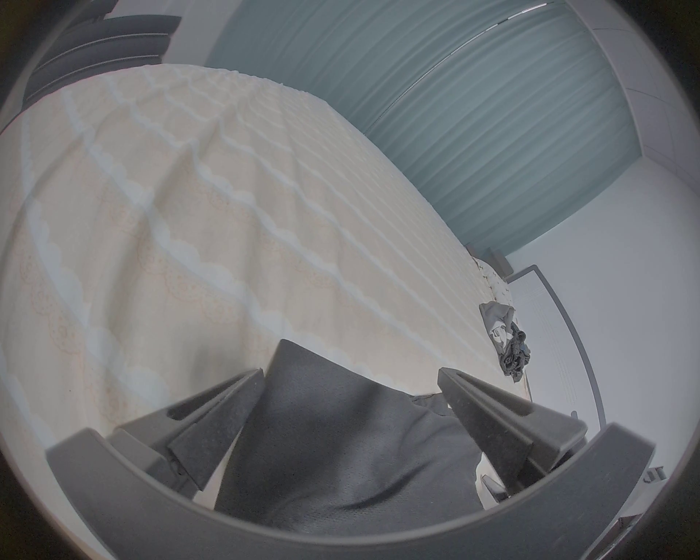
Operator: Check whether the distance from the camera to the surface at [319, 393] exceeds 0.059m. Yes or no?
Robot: yes
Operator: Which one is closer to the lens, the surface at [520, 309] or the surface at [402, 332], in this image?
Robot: The closer one is the surface at [402, 332].
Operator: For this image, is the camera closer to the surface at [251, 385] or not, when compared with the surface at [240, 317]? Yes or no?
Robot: yes
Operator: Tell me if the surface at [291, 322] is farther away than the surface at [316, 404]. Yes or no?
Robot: yes
